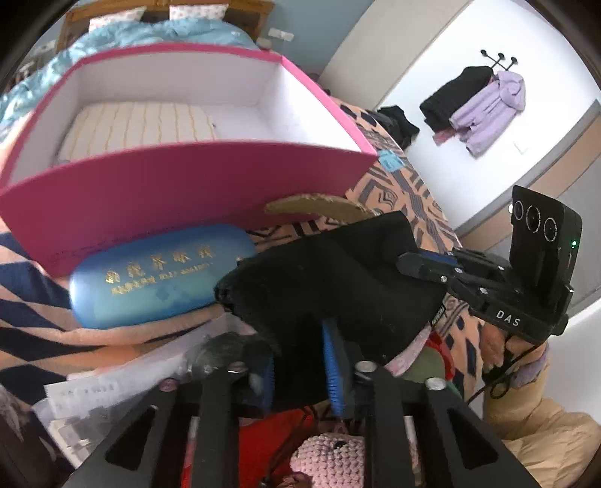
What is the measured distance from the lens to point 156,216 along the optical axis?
0.124 m

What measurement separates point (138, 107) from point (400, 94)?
1.809 metres

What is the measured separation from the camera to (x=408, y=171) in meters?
0.472

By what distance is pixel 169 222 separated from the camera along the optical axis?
13.7cm

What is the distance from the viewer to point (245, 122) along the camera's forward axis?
0.273 m

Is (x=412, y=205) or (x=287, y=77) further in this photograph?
(x=412, y=205)

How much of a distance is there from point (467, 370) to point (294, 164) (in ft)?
1.258

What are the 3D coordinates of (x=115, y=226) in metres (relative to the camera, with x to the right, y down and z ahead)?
(-0.115, -0.023, 0.108)

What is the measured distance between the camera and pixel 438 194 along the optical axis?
1.304 meters

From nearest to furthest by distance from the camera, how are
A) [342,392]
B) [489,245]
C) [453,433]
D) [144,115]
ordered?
1. [453,433]
2. [342,392]
3. [144,115]
4. [489,245]

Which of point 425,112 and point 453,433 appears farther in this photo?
point 425,112

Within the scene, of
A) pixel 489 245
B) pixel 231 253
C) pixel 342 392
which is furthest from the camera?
pixel 489 245

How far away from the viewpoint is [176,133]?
195 millimetres

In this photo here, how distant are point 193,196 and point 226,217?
0.142 ft

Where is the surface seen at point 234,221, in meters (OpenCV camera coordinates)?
(-0.054, -0.034, 0.180)

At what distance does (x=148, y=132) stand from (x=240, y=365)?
0.812 ft

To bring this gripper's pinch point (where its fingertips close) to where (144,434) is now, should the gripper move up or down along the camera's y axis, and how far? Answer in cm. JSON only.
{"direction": "down", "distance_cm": 1.8}

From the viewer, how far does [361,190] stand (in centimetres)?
32.8

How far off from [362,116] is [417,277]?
0.578 metres

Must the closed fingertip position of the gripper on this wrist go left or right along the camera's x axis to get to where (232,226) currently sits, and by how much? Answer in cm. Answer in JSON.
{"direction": "left", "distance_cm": 5.2}

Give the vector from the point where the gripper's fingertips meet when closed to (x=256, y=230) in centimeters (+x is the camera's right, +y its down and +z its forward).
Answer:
(-4.2, -6.6, 8.1)

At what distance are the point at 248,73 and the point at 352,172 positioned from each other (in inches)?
8.86

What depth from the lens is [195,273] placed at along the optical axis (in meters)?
0.136

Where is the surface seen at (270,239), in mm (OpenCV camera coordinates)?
(-29, -23, 214)

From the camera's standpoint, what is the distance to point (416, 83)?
3.740 feet

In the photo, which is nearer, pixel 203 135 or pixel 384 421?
pixel 384 421

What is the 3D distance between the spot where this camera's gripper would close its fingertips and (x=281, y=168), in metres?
0.099
